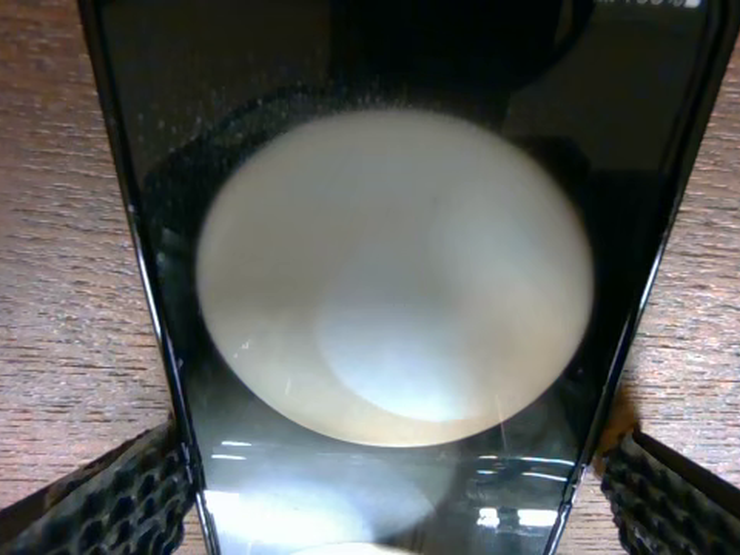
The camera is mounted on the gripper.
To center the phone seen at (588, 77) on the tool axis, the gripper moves 2.4 cm to the right and 6.7 cm up.
